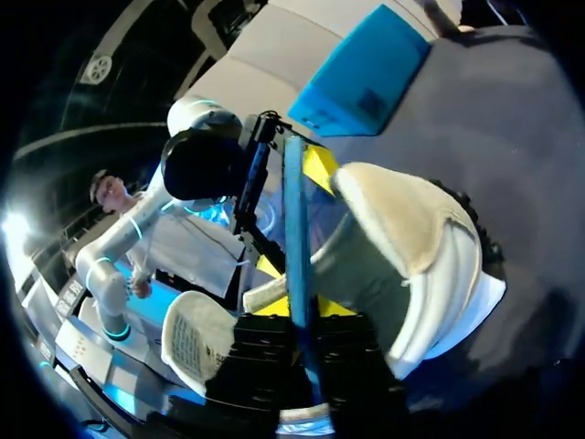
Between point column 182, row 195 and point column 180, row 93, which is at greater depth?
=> point column 180, row 93
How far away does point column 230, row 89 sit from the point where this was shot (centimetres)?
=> 139.5
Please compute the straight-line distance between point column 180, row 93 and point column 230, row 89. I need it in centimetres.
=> 399.1
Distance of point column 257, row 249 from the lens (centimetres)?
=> 19.2
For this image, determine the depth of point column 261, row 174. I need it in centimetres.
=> 19.2
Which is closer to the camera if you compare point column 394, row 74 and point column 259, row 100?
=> point column 394, row 74
